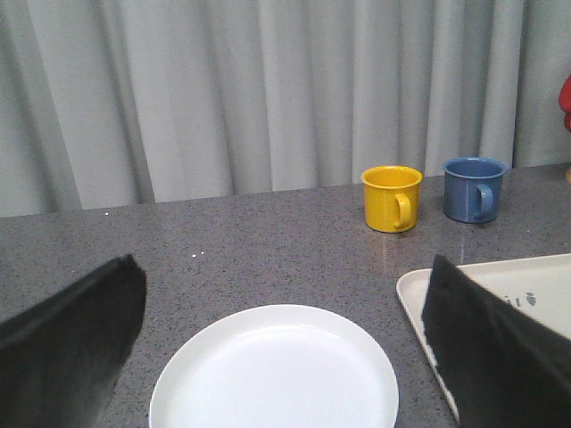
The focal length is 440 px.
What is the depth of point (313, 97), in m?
0.691
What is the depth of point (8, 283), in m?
0.543
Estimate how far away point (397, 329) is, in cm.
41.3
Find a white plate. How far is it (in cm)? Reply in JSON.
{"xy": [277, 366], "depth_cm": 38.3}
